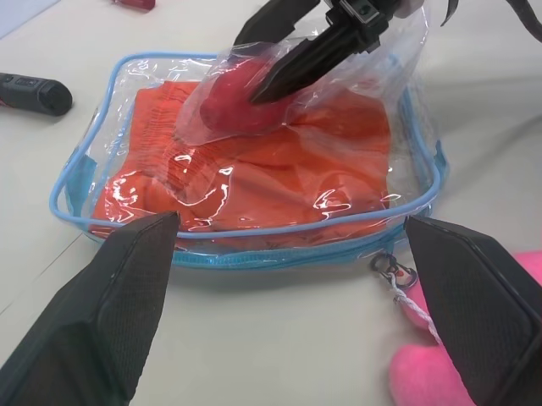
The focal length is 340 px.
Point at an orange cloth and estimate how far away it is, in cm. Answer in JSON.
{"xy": [317, 169], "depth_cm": 20.9}
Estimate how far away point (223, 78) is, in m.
0.21
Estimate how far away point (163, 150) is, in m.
0.23
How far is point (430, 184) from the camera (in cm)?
19.2
